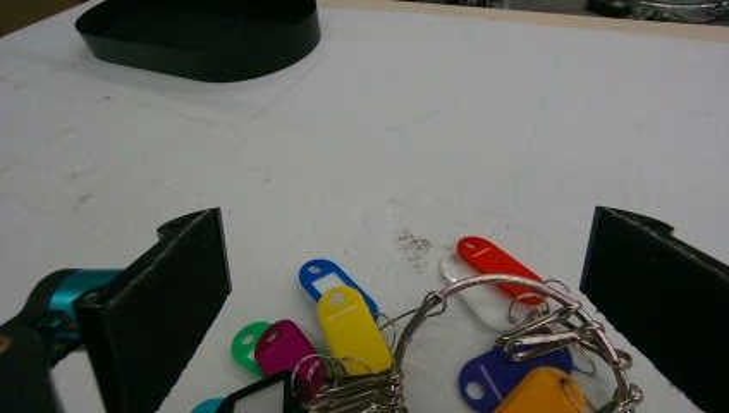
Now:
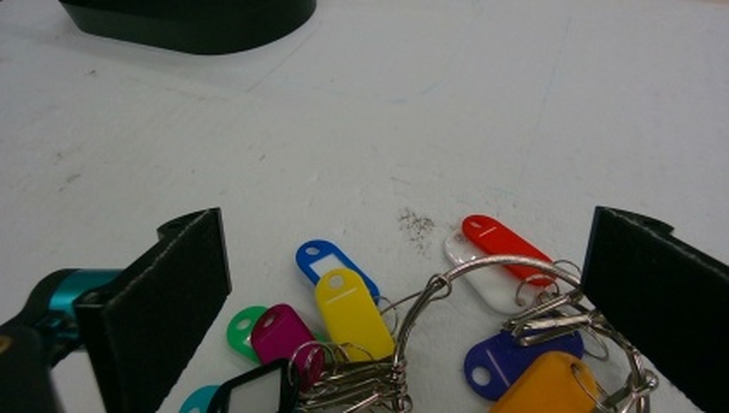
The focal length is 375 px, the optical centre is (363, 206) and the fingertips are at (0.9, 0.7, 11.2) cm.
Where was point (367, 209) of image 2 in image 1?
[367, 230]
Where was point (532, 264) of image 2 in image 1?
[523, 282]
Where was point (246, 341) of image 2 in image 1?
[250, 355]
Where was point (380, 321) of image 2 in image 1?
[379, 337]
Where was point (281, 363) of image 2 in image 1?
[283, 376]
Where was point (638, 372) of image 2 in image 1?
[624, 387]
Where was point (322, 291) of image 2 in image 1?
[324, 308]
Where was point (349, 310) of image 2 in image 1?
[350, 326]
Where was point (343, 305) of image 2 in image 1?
[343, 321]
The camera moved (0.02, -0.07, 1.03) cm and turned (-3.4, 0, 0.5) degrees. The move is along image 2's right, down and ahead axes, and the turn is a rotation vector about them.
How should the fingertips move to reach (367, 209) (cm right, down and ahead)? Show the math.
Same point in image 1: (367, 230)
Lens distortion: small
Corrected for the turn = (367, 230) rotated by (3.4, 0, -0.5) degrees = (367, 208)
Parallax in y = 208 − 209 = -1 px, too small to triangulate
Estimated depth ≈ 20.1 cm
Right of the camera = (x − centre x) × depth ÷ focal length = (367 − 363) × 20.1 ÷ 375 = 0.2 cm
Down from the camera = (y − centre y) × depth ÷ focal length = (209 − 206) × 20.1 ÷ 375 = 0.2 cm
Offset = (right, down, depth) − fingertips = (0.2, 0.2, 20.1) − (0.9, 0.7, 11.2) = (-0.7, -0.5, 8.9) cm
Would the fingertips close on that exact spot? no
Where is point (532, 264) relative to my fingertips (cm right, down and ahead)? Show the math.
Same point in image 1: (523, 282)
Lens distortion: small
Corrected for the turn = (523, 282) rotated by (3.4, 0, -0.5) degrees = (522, 258)
Parallax in x = 522 − 532 = -10 px
Pixels from centre = 522 − 363 = 159 px
Depth = (focal length × move right − pixels from centre × move ahead) ÷ parallax = (375 × 0.02 − 159 × 1.03) ÷ (-10) = (7.5 − 163.77) ÷ (-10) = -156.27 ÷ (-10) = 15.6 cm
Right of the camera = (x − centre x) × depth ÷ focal length = (532 − 363) × 15.6 ÷ 375 = 7.0 cm
Down from the camera = (y − centre y) × depth ÷ focal length = (264 − 206) × 15.6 ÷ 375 = 2.4 cm
Offset = (right, down, depth) − fingertips = (7.0, 2.4, 15.6) − (0.9, 0.7, 11.2) = (6.1, 1.7, 4.4) cm
Would the fingertips close on that exact spot? no
